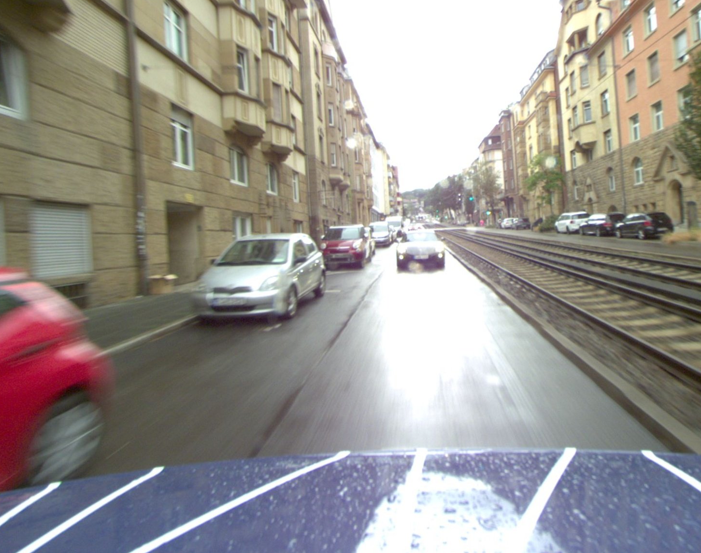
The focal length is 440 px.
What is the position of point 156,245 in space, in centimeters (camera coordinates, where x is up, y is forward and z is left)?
(86, 1222, 477)

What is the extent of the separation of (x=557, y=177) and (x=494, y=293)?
3446 centimetres

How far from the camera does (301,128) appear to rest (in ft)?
86.7

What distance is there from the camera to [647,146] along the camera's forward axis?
2689 centimetres

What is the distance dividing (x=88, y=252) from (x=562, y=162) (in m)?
39.0

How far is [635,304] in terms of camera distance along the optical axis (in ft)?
24.1

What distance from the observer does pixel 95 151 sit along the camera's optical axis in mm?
10123

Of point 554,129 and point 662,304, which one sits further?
point 554,129

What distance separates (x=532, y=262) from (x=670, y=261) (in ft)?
14.0

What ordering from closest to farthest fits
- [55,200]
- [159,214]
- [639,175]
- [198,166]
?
[55,200], [159,214], [198,166], [639,175]

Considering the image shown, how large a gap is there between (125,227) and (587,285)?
1082 centimetres

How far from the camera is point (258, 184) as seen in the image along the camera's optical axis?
1920 cm

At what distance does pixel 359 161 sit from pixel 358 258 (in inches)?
1421

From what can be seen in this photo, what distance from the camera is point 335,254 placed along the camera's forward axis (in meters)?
16.4

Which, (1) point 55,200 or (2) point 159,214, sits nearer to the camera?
(1) point 55,200

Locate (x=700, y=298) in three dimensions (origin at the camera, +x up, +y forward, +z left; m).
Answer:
(-0.45, 7.49, -6.71)

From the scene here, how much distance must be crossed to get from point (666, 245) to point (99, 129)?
21.1m

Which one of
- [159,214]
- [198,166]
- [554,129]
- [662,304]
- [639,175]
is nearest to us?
[662,304]

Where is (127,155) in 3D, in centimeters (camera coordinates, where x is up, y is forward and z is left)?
(293, 1115, 509)

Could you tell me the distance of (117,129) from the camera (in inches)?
426

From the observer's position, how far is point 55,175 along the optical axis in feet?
29.8

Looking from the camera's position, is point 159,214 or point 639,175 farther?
point 639,175

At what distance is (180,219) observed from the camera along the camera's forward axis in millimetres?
14851
